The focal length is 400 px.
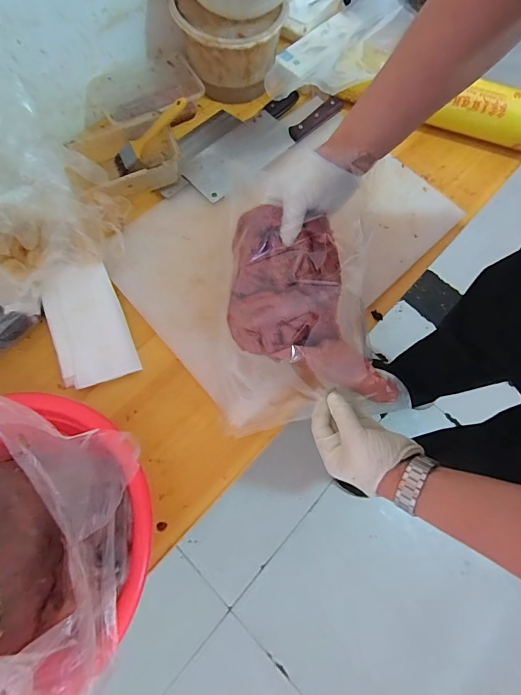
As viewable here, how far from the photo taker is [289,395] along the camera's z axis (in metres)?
0.50

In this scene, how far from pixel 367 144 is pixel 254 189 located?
0.807 feet

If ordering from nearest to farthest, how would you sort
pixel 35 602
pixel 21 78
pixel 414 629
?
pixel 35 602
pixel 21 78
pixel 414 629

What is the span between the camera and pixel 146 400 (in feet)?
1.82

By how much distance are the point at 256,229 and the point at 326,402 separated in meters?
0.22

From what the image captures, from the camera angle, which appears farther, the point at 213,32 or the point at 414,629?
the point at 414,629

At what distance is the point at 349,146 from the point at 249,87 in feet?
1.20

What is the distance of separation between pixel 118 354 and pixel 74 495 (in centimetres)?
20.4

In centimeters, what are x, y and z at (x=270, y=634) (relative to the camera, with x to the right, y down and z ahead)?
(3.2, 69.8, 111.0)

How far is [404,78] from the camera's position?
358 mm

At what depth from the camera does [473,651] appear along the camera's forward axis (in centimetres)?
117.5

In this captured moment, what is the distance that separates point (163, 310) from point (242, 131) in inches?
13.57

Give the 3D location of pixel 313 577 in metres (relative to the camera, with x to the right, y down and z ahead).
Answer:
(0.152, 0.602, 1.175)

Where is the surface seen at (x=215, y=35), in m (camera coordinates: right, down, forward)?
(-0.067, -0.484, 0.546)

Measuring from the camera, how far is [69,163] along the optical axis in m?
0.50

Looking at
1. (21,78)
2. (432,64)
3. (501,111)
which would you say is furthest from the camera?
(501,111)

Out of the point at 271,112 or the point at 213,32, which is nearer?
the point at 213,32

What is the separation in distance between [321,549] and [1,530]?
3.011 feet

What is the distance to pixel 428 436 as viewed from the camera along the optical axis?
0.93m

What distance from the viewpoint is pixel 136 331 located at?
0.57 metres

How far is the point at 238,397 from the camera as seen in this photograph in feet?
1.62

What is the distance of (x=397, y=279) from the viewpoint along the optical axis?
585 millimetres
